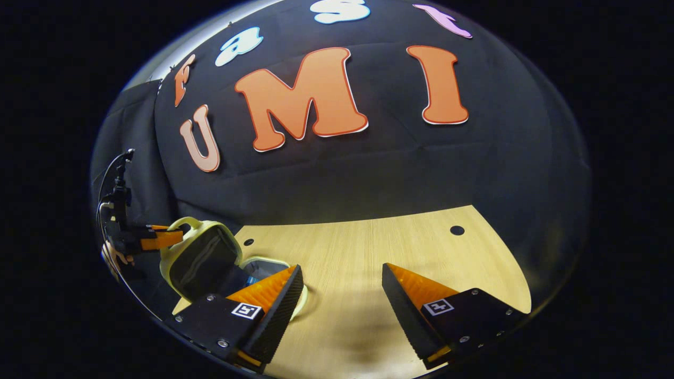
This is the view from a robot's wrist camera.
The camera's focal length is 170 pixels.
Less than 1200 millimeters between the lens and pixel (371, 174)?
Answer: yes
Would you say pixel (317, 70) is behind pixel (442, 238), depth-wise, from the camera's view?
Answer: no
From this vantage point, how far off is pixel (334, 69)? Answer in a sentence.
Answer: Its depth is about 350 millimeters.
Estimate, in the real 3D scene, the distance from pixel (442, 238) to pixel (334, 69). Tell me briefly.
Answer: 654 millimeters
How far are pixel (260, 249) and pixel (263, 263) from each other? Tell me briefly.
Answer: roughly 167 millimeters
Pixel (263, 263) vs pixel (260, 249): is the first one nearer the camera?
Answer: yes
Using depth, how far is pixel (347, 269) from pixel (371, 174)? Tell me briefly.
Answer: Around 337 millimeters.
